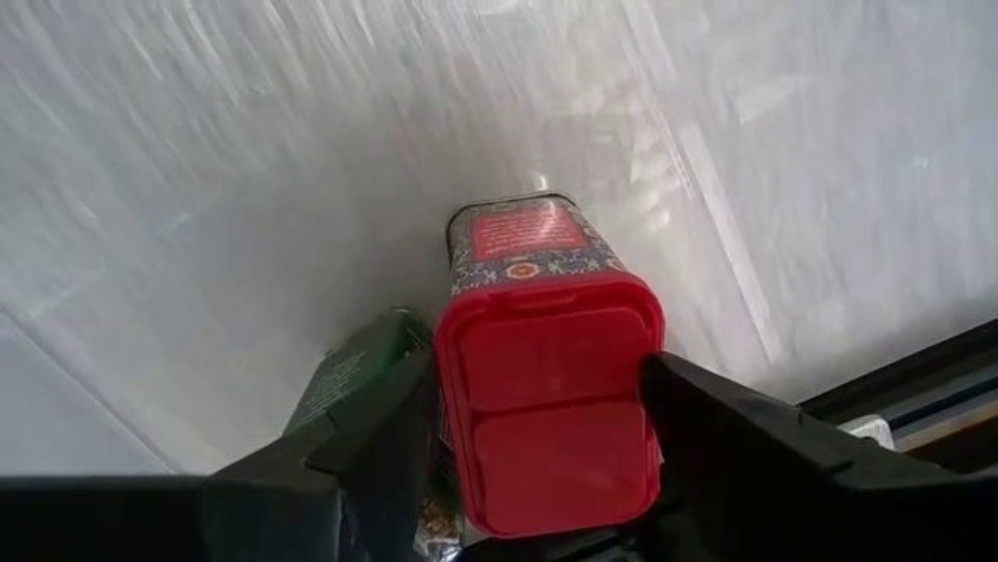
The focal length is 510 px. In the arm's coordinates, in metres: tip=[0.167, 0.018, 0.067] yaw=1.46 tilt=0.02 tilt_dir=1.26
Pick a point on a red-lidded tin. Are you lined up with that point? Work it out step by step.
Red-lidded tin: at (546, 391)
Where the gripper would land: (548, 370)
Gap right in the image ~ -0.001 m
Gap up in the image ~ -0.001 m
Image right, in the arm's axes = (cos(yaw), sin(yaw)) = (cos(1.46), sin(1.46)) = (0.111, 0.994)
Image up, in the arm's axes = (-sin(yaw), cos(yaw)) = (-0.994, 0.111)
Move = gap right * image right + gap up * image up = -0.001 * (0.111, 0.994) + (-0.001) * (-0.994, 0.111) = (0.001, -0.001) m
New position = tip + move = (0.167, 0.018) + (0.001, -0.001) = (0.168, 0.017) m
Length of the move = sqrt(0.001**2 + (-0.001)**2) = 0.001 m
Lined up (within 0.02 m)? 0.001 < 0.02, so yes
